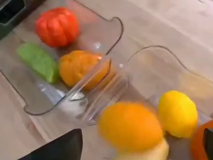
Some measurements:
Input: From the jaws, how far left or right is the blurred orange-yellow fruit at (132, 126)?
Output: Left 0.7 cm
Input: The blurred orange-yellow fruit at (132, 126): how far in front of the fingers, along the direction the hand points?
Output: 7.4 cm
